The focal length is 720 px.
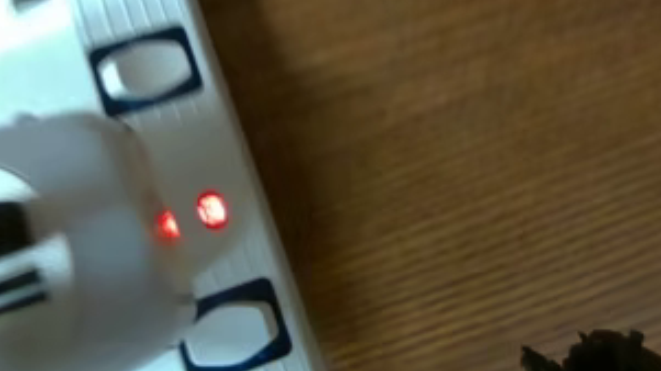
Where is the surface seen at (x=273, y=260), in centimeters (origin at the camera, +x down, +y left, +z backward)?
(1.5, 1.2, -14.4)

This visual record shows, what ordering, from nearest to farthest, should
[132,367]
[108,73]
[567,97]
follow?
[132,367] < [108,73] < [567,97]

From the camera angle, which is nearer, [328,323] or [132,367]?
[132,367]

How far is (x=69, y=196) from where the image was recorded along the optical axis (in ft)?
0.348

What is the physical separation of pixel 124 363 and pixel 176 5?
0.239ft

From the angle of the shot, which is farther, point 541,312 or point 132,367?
point 541,312

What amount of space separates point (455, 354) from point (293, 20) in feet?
0.263

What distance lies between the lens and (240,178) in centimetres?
14.3

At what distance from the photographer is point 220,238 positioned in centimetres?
14.0

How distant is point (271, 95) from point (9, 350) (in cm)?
7.9

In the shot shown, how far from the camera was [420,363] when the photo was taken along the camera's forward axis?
0.159m

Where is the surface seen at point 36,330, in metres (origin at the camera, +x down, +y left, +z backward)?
(0.022, 0.045, -0.106)

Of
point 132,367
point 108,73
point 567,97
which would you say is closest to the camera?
point 132,367

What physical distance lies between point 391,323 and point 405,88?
0.166 ft

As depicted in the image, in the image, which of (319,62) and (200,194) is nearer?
(200,194)

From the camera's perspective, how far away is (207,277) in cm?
13.9

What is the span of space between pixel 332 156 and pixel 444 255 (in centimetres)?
3.2

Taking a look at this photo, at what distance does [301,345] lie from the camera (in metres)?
0.143

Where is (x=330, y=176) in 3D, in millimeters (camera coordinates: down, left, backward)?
(-2, 0, -160)

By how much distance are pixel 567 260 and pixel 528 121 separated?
0.097 feet

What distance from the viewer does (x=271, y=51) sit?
0.528 feet

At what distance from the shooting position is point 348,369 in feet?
0.524

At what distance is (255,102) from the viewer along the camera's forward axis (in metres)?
0.161
